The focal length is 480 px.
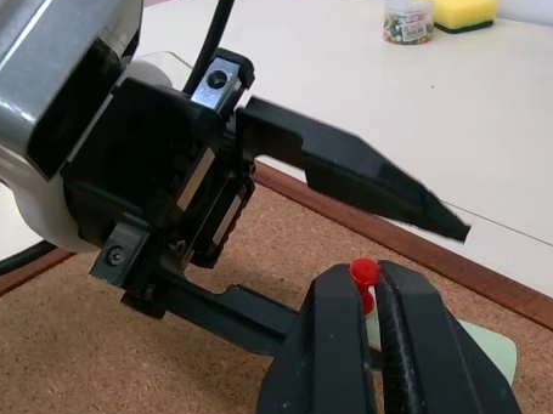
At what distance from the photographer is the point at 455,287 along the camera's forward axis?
0.231 meters

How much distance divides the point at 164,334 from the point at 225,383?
0.140 feet

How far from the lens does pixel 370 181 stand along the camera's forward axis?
131 millimetres

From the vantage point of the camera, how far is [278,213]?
29.7 centimetres

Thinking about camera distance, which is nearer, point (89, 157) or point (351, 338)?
point (351, 338)

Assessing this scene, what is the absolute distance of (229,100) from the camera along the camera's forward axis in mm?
146

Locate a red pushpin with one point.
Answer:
[360,273]

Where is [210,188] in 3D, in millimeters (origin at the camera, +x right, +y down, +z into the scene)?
(-21, -6, 156)

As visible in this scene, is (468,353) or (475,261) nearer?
(468,353)

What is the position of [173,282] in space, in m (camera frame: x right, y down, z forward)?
(-0.030, 0.022, 0.141)

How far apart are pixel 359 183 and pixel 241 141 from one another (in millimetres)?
44

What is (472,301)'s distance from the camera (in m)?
0.223

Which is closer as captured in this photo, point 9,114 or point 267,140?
point 9,114

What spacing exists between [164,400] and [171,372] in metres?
0.014

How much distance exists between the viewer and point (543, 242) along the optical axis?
10.55 inches

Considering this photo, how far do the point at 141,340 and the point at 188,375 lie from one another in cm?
3.3

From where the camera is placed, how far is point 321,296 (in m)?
0.077

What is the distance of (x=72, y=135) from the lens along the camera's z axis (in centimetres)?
11.5
